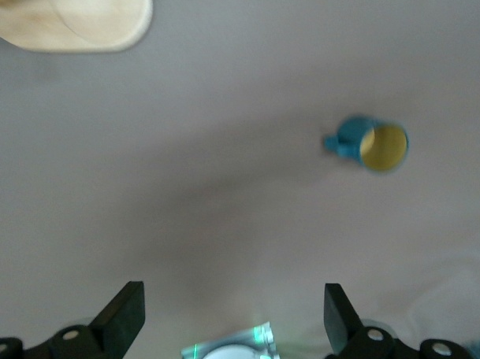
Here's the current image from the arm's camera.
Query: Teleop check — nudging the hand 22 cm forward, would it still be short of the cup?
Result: Yes.
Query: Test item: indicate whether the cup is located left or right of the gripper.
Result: right
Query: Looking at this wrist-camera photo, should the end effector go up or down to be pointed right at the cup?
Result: up
